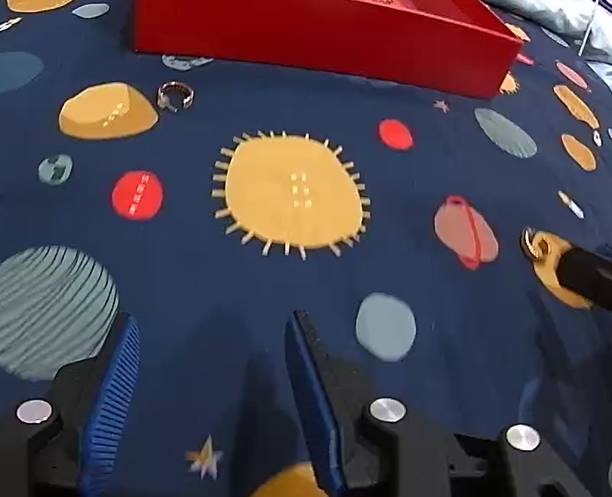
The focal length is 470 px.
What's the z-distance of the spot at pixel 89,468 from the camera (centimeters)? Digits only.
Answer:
6.6
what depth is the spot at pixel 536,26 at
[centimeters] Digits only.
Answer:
50.1
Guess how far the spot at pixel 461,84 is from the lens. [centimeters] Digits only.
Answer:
28.0
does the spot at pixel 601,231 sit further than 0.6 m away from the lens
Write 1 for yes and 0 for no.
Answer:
0
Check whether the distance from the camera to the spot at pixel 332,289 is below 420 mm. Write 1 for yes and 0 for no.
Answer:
1
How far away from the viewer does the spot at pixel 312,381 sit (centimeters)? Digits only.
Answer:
9.6
